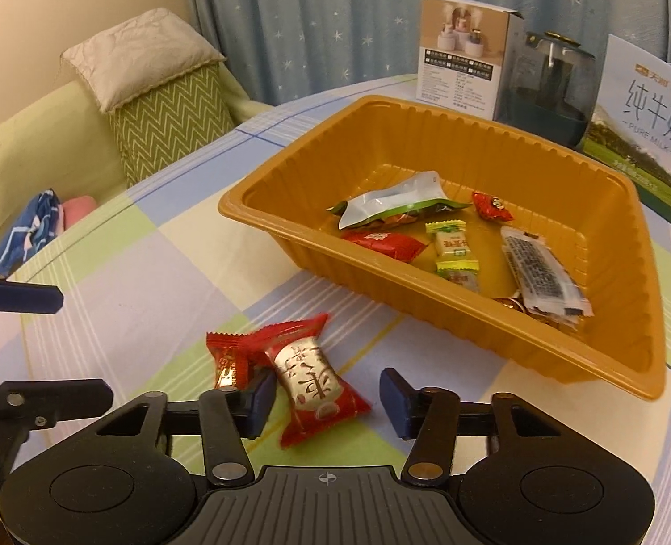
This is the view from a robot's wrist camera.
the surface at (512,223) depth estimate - 26.0 centimeters
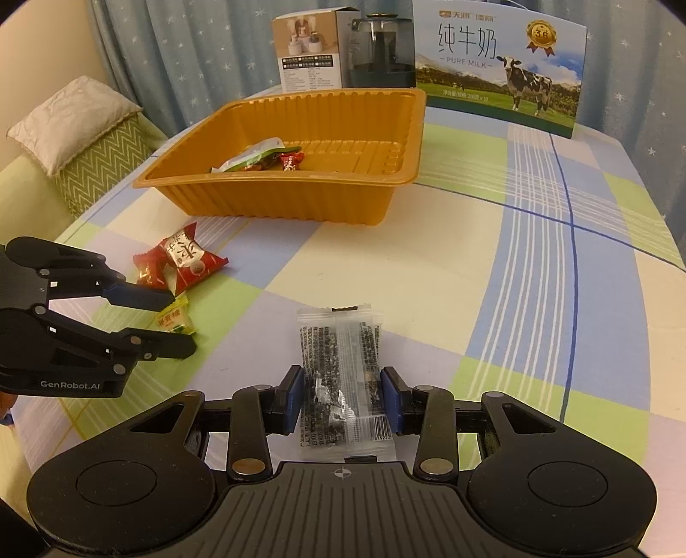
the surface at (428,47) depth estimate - 38.2 centimeters
